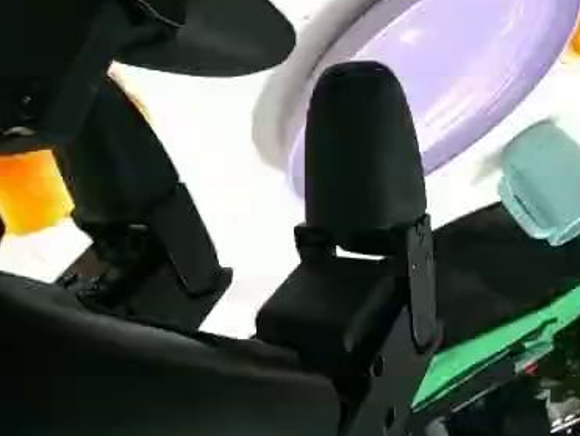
Depth ordering question: the spot at pixel (416, 38) in front of the spot at pixel (204, 78) relative to the camera? Reply YES or NO. Answer: NO.
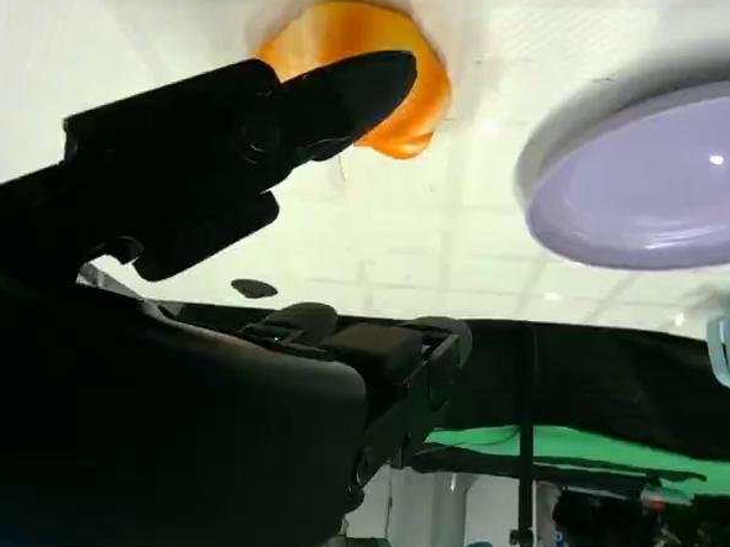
Depth ordering question: the spot at pixel (379, 45) in front of the spot at pixel (446, 175) relative to the camera? Reply YES or NO. Answer: YES.
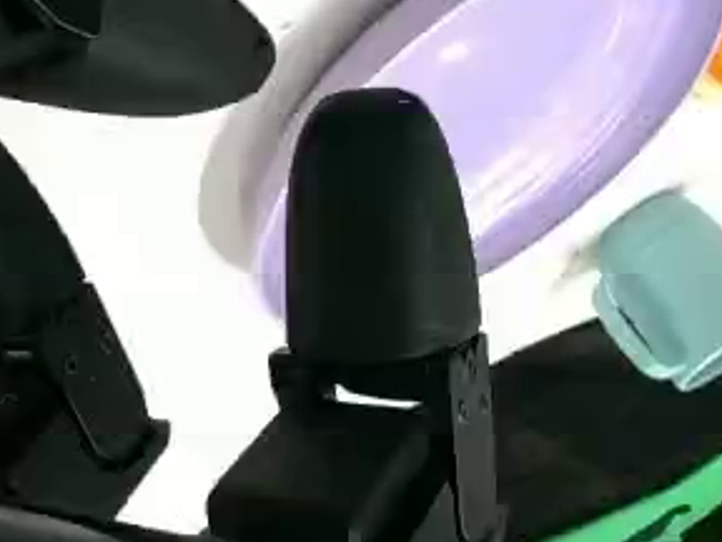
Depth ordering question: the spot at pixel (540, 375) in front of the spot at pixel (181, 131) relative to the camera? Reply YES or NO. Answer: NO.
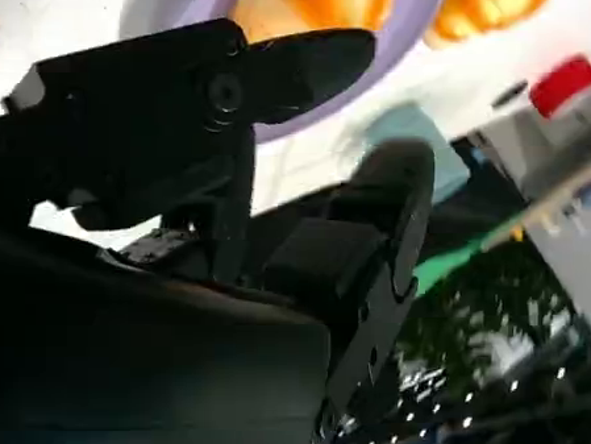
Depth ordering question: the spot at pixel (507, 370) in front of the spot at pixel (528, 206) relative to the camera? Reply YES or NO. Answer: NO.
